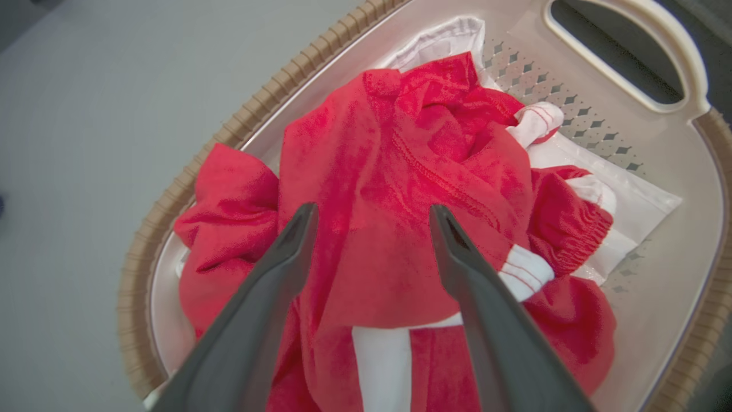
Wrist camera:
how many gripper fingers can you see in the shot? There are two gripper fingers in view.
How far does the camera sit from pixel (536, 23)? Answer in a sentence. That's 17.2 cm.
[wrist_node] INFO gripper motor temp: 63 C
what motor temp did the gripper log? The log shows a gripper motor temp of 63 C.
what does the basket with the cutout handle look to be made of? It looks like molded plastic.
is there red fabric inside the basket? Yes, there is.
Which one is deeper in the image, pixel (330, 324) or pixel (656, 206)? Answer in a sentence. I think pixel (656, 206).
